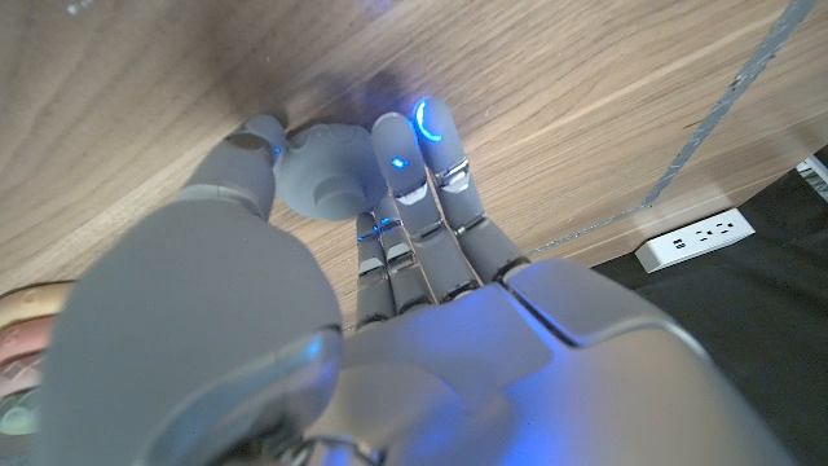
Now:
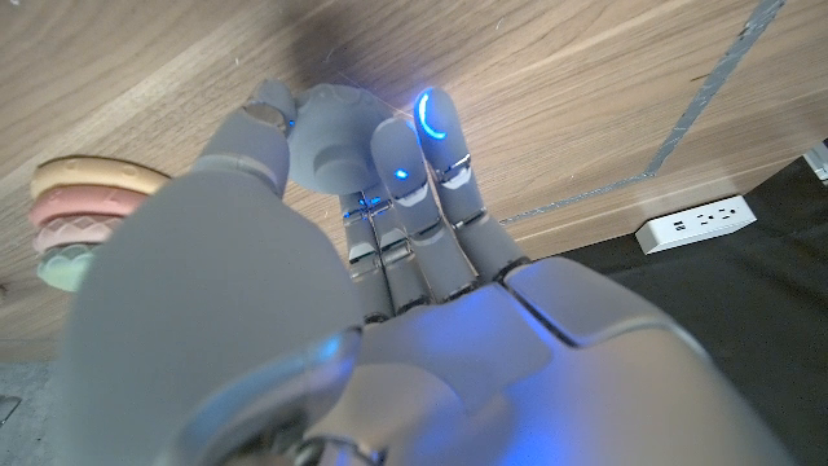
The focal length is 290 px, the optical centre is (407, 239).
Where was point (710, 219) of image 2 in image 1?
[709, 234]
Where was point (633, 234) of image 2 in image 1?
[632, 254]
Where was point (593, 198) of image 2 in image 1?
[592, 232]
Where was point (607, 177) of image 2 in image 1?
[605, 214]
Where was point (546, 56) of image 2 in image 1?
[539, 129]
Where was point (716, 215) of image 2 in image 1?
[714, 230]
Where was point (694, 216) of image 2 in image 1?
[692, 233]
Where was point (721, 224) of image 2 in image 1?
[720, 239]
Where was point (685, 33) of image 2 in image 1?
[677, 91]
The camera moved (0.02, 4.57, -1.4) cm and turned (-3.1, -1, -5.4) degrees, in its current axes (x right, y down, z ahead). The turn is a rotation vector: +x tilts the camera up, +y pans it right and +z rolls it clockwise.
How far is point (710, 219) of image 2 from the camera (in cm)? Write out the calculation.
In image 1: (709, 234)
Lens distortion: small
With the camera's turn undone = (709, 234) rotated by (3.1, 1, 5.4) degrees = (720, 247)
Disparity in y = 247 - 219 = 28 px
Pixels from centre = 247 - 239 = 8 px
Depth = (focal length * move down - pixels from centre * move ahead) / disparity = (290 * 4.57 - 8 * (-1.4)) / 28 = (1325.3 - (-11.2)) / 28 = 1336.5 / 28 = 47.7 cm
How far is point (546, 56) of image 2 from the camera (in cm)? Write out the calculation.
In image 1: (539, 129)
Lens distortion: small, but non-square pixels can throw off triangulation
Depth: about 19.0 cm
